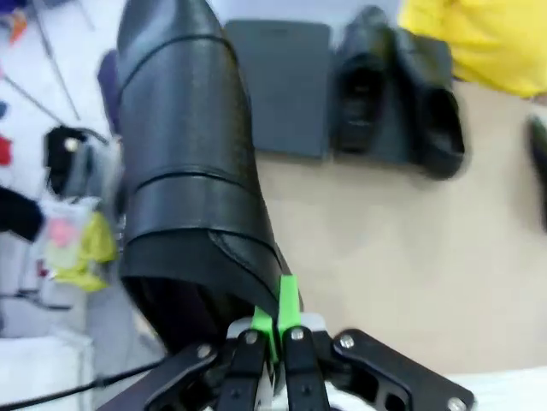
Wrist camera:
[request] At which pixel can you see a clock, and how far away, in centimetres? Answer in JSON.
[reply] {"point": null, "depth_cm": null}
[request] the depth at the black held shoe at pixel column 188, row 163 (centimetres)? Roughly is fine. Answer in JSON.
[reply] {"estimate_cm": 13}
